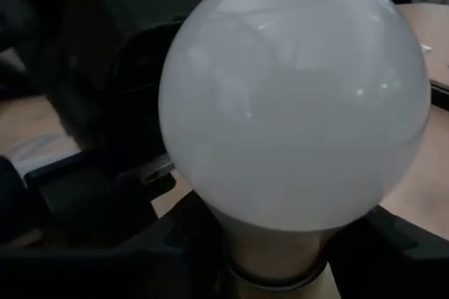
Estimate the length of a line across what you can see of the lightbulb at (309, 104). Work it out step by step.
Actual size ≈ 5.7 cm
Opposite edges: (159, 104), (429, 104)
Size in pixels = 429 - 159 = 270 px
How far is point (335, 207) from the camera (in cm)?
5.8
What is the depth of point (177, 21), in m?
0.095
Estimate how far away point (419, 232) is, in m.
0.066
